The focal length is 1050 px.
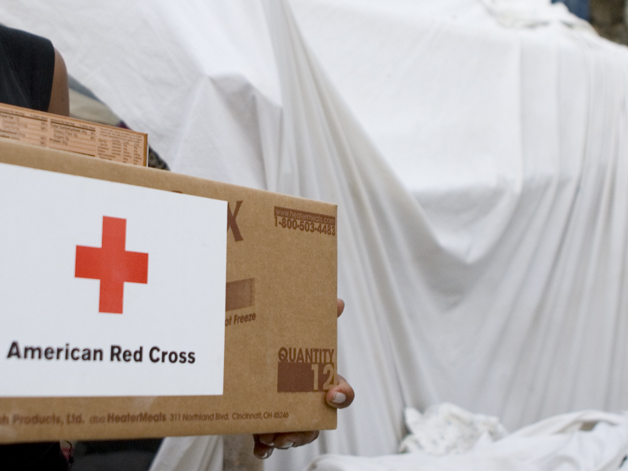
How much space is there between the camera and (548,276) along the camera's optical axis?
3154 millimetres

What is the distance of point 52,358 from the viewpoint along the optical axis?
0.85m

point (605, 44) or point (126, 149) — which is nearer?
point (126, 149)

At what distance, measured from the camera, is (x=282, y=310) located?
1.06 meters

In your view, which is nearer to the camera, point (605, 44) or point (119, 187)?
point (119, 187)

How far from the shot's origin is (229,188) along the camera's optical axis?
1009 millimetres

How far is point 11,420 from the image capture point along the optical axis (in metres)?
0.83

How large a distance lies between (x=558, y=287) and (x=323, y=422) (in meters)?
2.18

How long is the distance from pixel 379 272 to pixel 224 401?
1.73 meters

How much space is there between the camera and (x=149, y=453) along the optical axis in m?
3.20

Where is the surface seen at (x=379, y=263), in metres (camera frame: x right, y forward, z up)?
(0.16, 2.70, -0.07)

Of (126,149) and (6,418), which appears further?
(126,149)

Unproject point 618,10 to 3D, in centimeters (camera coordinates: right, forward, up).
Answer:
(163, 570, 121)

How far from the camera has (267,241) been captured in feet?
3.43

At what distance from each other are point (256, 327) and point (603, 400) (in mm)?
2380

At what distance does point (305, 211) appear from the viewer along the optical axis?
1.09 metres

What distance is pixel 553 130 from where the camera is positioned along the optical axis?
328cm

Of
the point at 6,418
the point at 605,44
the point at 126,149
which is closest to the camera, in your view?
the point at 6,418

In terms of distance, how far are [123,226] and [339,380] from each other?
36 cm

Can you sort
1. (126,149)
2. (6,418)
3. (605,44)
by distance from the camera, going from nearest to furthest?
(6,418), (126,149), (605,44)

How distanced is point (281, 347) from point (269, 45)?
1405mm

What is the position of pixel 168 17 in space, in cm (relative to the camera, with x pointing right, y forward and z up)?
(-32, 223, 47)

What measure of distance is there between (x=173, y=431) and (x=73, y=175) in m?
0.25
